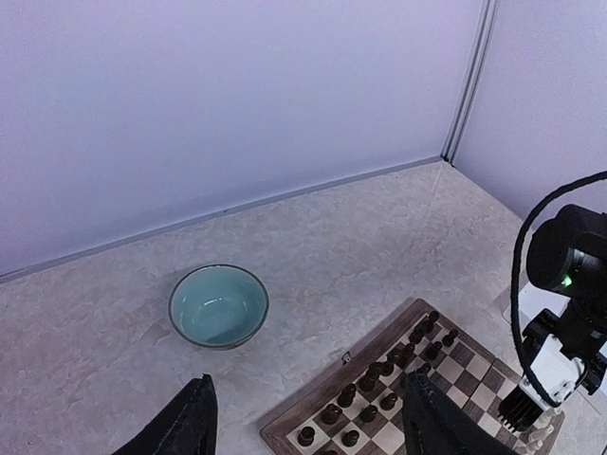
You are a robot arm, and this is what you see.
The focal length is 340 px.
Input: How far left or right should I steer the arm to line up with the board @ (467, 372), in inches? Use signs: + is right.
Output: 8.1
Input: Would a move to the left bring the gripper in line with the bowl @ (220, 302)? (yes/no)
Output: yes
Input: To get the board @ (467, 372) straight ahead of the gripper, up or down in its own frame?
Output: down
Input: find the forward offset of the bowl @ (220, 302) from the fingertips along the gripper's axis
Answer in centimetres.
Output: 27.1
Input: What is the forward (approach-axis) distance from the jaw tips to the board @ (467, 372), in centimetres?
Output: 18.5
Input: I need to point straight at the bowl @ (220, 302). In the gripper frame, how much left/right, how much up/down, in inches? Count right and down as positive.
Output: [-4.3, 7.2]
